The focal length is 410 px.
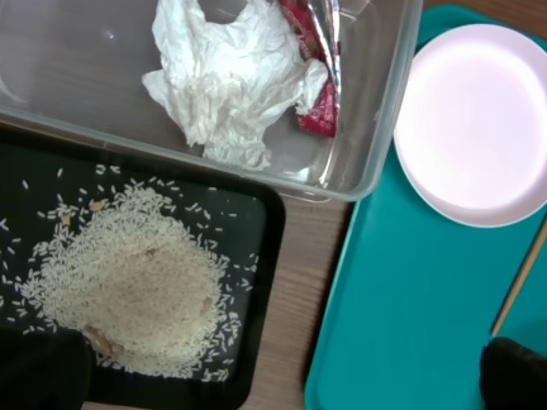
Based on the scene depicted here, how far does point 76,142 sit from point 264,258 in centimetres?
18.1

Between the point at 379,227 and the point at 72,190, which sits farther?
the point at 379,227

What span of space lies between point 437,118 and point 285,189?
0.160 meters

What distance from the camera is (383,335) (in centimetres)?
37.9

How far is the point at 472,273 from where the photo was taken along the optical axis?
0.391 m

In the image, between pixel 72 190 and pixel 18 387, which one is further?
pixel 72 190

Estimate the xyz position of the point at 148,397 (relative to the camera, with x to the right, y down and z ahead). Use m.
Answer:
(-0.103, 0.159, 0.340)

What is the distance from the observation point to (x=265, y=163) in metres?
0.349

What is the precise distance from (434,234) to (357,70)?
170mm

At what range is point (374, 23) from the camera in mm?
366

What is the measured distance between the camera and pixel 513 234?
0.397 meters

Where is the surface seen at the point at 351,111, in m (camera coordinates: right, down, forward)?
(0.069, -0.082, 0.363)

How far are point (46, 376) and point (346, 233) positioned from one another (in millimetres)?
304

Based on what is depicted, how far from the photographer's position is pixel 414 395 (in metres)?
0.384

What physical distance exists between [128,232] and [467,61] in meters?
0.348

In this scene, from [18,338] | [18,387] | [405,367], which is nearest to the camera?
[18,387]

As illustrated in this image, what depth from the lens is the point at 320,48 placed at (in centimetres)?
31.3

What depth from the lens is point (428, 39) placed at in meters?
0.384

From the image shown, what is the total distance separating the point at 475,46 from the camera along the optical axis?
383 millimetres

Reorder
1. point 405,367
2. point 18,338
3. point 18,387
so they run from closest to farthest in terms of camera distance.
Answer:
1. point 18,387
2. point 18,338
3. point 405,367

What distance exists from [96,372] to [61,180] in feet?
0.529

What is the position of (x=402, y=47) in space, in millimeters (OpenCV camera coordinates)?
(87, -106, 274)
